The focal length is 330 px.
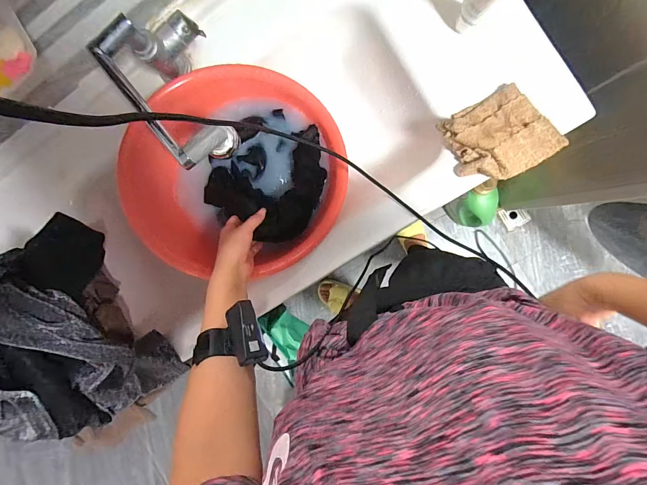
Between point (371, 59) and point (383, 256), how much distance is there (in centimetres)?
81.7

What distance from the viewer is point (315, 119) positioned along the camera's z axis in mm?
573

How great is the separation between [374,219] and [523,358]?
0.353 metres

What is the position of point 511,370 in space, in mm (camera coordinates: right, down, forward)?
(118, 81, 209)

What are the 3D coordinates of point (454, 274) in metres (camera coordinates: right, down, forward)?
(0.275, 0.067, 0.697)

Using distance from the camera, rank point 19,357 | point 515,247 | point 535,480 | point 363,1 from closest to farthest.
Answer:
point 535,480 < point 19,357 < point 363,1 < point 515,247

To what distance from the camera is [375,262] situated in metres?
1.302

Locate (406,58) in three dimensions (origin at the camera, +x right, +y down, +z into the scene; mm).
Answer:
(129, -288, 512)

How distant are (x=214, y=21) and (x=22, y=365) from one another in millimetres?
608

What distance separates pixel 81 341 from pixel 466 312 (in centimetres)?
52.4

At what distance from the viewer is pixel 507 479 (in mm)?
164

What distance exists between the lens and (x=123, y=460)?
0.800m

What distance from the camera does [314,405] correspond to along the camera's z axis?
0.285 metres

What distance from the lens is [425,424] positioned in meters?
0.216

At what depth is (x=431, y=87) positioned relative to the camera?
0.512 m

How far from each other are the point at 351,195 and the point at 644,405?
1.407 feet

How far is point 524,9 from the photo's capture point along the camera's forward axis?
1.529ft

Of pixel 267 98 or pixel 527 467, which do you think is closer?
pixel 527 467

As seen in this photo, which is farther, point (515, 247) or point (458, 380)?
point (515, 247)

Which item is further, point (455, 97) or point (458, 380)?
point (455, 97)

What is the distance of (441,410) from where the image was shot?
21.6 cm

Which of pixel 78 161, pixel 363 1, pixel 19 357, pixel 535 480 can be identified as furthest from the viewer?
pixel 78 161

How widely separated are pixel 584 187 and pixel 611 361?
34.13 inches
